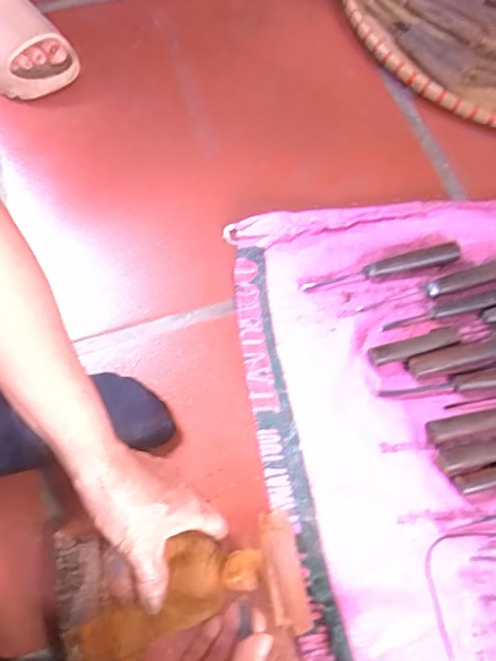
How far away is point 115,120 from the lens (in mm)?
657

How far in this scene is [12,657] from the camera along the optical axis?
1.396 feet

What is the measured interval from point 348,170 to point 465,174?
14.3 centimetres

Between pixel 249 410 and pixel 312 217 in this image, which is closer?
pixel 249 410

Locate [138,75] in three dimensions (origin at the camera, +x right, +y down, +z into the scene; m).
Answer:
(-0.140, -0.326, 0.672)

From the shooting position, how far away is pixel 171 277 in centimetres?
70.0

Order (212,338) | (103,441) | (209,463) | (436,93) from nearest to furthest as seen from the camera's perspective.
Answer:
(103,441)
(209,463)
(212,338)
(436,93)

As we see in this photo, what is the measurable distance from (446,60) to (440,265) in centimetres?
29.1

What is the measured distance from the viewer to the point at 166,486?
37.2 cm

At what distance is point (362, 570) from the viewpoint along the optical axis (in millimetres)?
452

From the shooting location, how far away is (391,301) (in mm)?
554

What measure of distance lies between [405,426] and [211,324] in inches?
8.52

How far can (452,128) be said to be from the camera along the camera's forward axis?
25.51 inches

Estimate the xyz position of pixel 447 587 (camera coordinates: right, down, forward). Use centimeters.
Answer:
(16.9, 21.7, 44.5)

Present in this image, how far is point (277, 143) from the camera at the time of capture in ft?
2.17

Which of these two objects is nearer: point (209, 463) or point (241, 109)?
point (209, 463)

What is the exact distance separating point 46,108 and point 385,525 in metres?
0.61

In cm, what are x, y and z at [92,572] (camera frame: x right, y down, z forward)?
(-10.9, 17.1, 37.1)

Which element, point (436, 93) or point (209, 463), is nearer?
point (209, 463)

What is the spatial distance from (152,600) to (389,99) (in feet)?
2.03

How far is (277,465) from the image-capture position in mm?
487

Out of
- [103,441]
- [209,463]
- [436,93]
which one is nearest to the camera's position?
[103,441]

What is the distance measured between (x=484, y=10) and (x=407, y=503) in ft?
2.10
